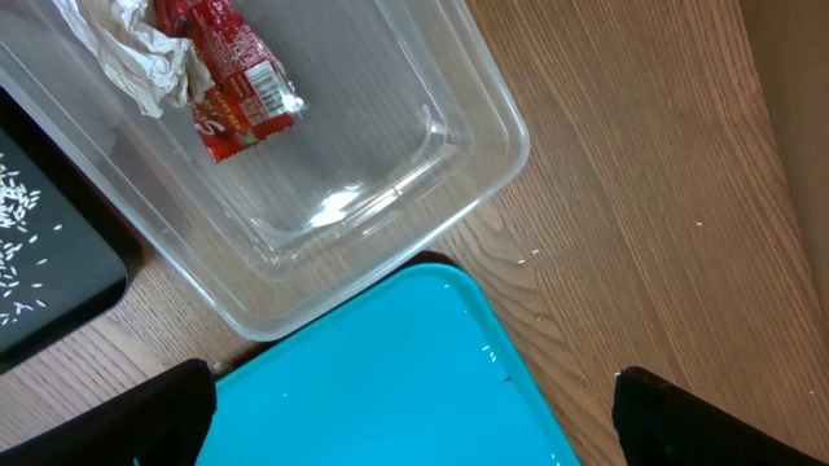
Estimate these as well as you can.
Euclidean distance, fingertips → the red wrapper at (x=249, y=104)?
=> around 22.6 centimetres
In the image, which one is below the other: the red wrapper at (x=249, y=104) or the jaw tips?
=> the jaw tips
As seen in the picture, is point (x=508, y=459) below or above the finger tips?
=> below
